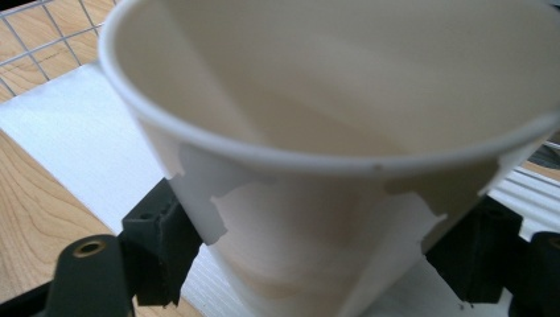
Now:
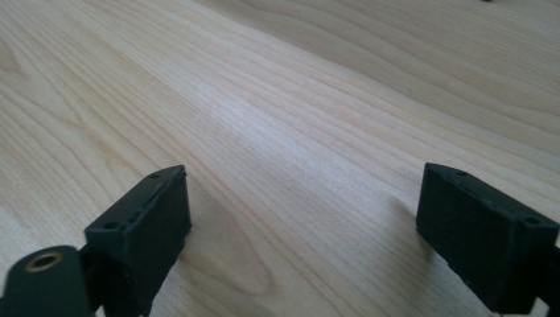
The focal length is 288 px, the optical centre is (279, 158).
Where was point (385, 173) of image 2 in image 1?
out of view
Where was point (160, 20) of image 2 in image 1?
out of view
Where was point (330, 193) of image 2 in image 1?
out of view
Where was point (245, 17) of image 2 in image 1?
out of view
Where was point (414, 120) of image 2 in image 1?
out of view
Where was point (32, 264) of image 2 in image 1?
on the gripper
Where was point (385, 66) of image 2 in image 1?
out of view
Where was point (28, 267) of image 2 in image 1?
on the gripper
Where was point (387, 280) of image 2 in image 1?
out of view
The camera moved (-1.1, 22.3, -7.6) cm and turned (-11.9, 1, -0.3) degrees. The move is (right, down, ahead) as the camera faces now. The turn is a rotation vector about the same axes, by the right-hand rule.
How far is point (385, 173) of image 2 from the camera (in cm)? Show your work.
Same point in image 1: out of view, so can't triangulate
Depth by eye: about 11.2 cm
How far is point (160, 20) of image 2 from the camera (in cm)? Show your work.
Same point in image 1: out of view, so can't triangulate
Depth by eye: about 15.6 cm
